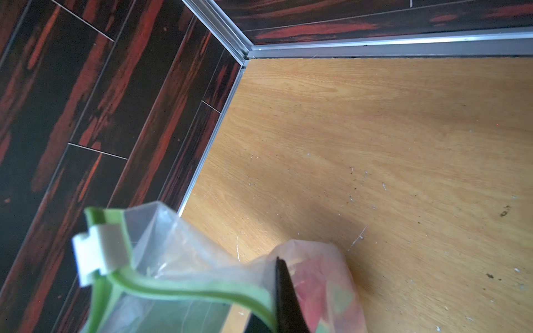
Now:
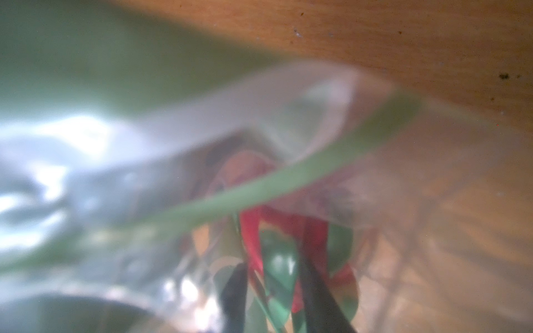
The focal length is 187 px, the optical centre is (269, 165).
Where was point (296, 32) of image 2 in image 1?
[350, 200]
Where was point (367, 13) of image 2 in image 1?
[396, 206]
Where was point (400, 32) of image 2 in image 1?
[418, 225]
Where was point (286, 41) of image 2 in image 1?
[343, 203]
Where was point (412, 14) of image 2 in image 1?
[425, 217]
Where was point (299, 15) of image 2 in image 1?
[352, 191]
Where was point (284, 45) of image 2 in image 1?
[341, 205]
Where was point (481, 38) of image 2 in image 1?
[470, 248]
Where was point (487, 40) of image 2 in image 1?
[474, 250]
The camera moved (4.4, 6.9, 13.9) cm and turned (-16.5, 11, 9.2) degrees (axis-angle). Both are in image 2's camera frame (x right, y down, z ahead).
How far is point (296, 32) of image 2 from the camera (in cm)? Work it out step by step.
Same point in image 1: (350, 200)
Lens distortion: small, but non-square pixels can throw off triangulation
Estimated depth ≈ 18.5 cm
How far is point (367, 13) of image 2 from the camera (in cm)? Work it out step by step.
Same point in image 1: (396, 206)
Lens distortion: small, but non-square pixels can throw off triangulation
Estimated depth ≈ 16.0 cm
